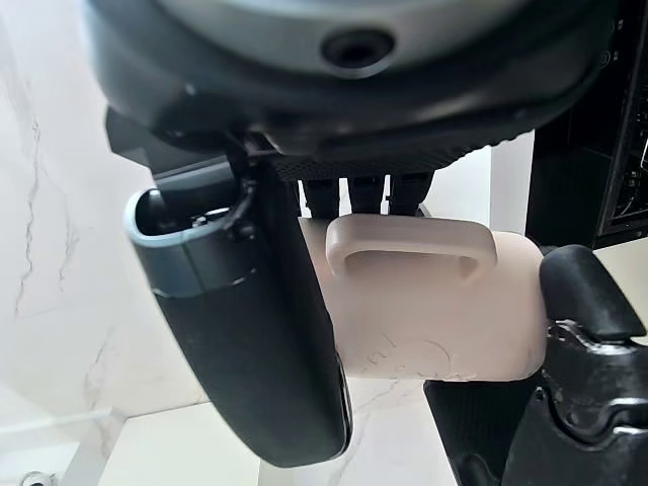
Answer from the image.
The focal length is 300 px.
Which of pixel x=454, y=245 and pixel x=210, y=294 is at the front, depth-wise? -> pixel x=210, y=294
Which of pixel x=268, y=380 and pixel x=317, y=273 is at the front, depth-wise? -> pixel x=268, y=380
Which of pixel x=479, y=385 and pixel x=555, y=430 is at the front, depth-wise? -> pixel x=555, y=430
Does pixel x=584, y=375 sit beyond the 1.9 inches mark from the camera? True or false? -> True.
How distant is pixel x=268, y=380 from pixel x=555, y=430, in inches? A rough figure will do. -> 4
